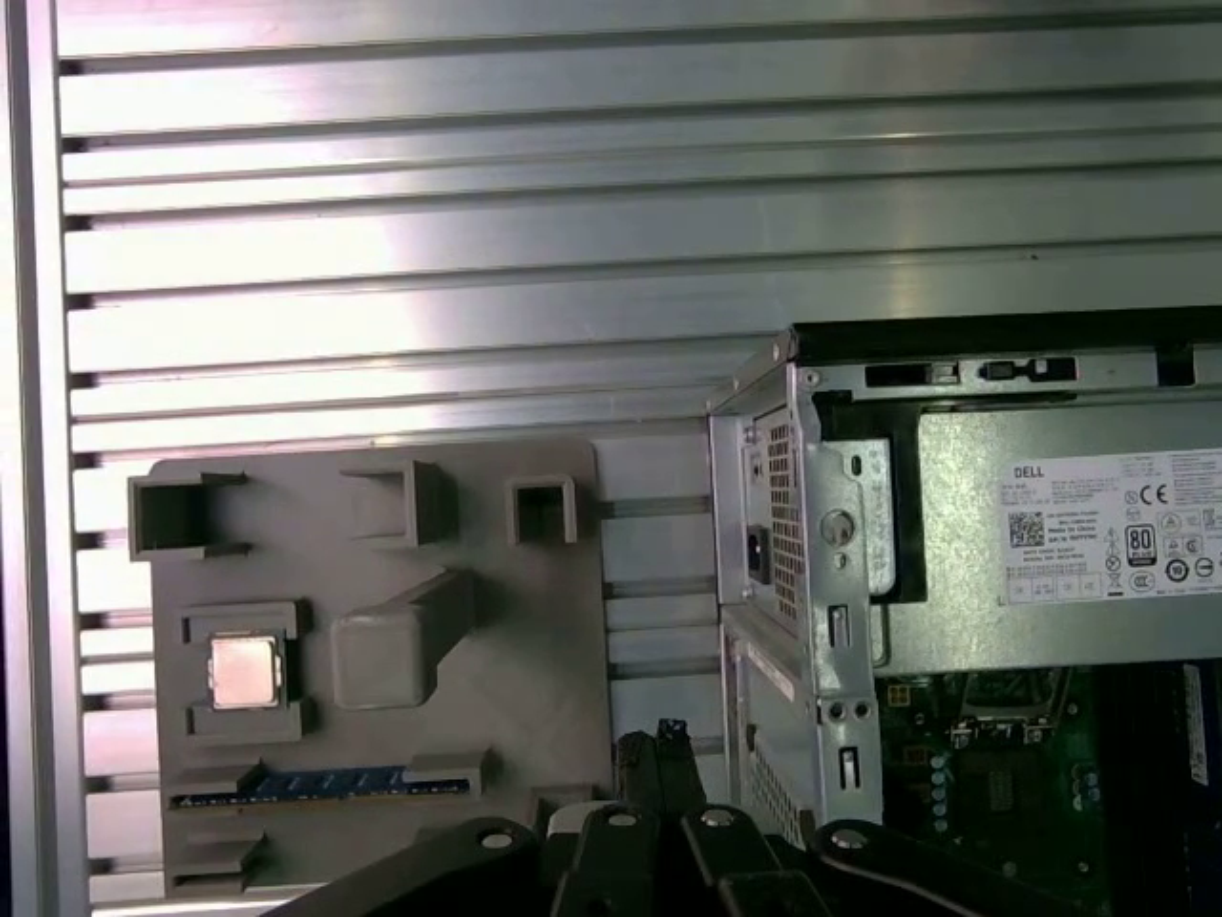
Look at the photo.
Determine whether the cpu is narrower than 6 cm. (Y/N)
Y
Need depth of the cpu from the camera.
35.3 cm
